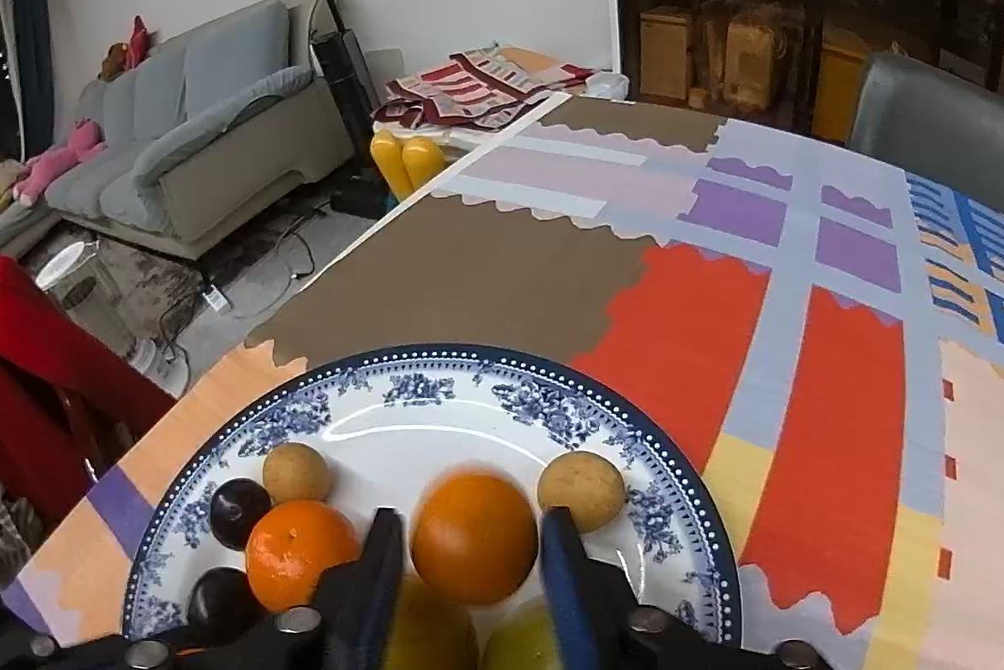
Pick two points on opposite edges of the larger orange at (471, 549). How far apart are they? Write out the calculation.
Real span ≈ 3.1 cm
Edges: (454, 599), (498, 475)
Span in the image = sqrt((498 - 454)^2 + (599 - 475)^2) = 132 px
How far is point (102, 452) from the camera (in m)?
0.285
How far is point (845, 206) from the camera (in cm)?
28.7
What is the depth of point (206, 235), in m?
1.565
